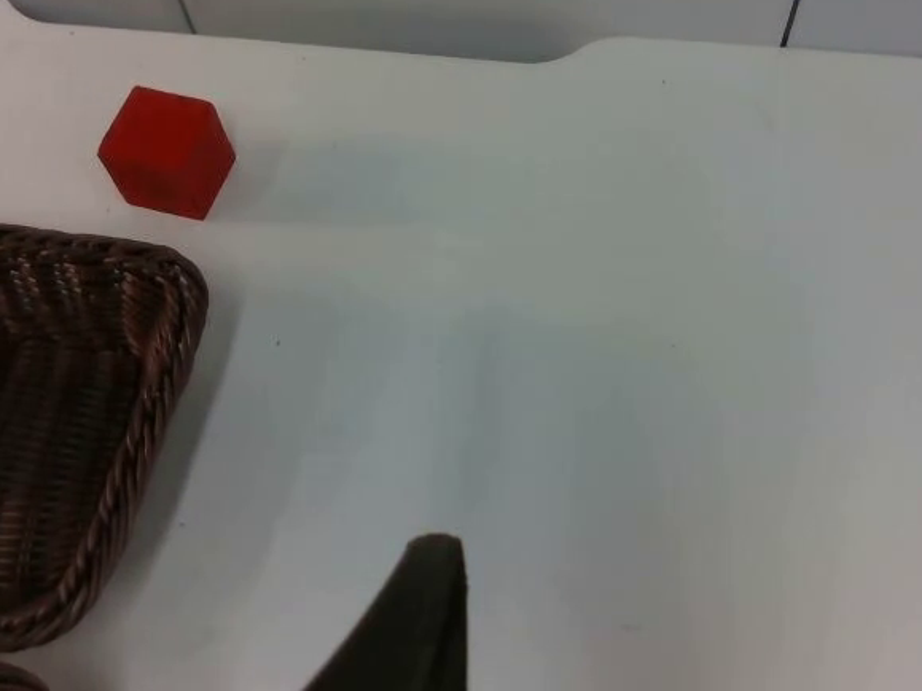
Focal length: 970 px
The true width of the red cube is 0.071 metres.
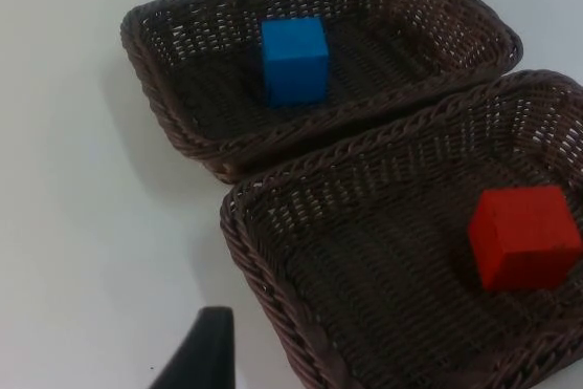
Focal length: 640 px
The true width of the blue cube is 0.051 metres.
